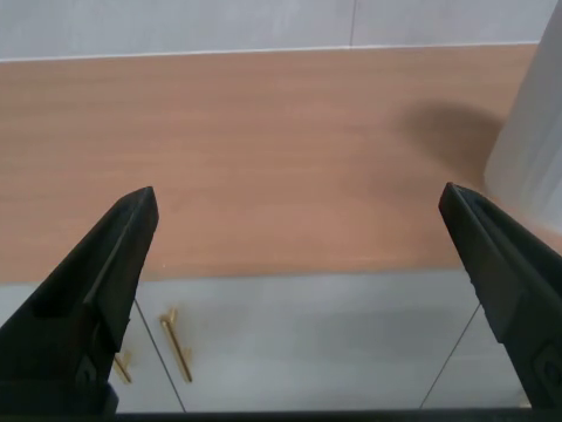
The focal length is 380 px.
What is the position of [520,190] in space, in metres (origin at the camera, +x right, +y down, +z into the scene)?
(0.254, -0.022, 0.407)

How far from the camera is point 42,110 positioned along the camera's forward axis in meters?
0.622

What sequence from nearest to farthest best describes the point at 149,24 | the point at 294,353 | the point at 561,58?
the point at 561,58 → the point at 294,353 → the point at 149,24

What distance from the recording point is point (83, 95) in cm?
66.5

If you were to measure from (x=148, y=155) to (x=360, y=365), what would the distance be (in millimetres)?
429

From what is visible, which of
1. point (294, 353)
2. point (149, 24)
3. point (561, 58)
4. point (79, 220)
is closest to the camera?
point (561, 58)

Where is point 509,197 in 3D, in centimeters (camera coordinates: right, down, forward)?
(25.1, -1.5, 42.1)

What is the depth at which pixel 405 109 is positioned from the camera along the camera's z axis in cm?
61.5

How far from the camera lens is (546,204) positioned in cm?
39.0

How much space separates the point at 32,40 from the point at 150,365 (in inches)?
28.24

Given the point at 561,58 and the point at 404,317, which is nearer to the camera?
the point at 561,58

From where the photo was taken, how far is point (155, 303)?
0.405 metres

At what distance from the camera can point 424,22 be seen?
0.817 meters

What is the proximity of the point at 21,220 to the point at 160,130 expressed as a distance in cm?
22.8

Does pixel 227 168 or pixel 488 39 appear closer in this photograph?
pixel 227 168

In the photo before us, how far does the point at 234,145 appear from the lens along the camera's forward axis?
0.530m

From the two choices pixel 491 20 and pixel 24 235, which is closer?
pixel 24 235

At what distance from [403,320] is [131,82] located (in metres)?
0.615

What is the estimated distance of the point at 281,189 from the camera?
45.5 centimetres

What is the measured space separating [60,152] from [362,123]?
43.5cm

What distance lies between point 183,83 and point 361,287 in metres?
0.502

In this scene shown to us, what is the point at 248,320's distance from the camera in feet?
1.466

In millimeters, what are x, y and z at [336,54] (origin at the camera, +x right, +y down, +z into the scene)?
(118, -333, 816)
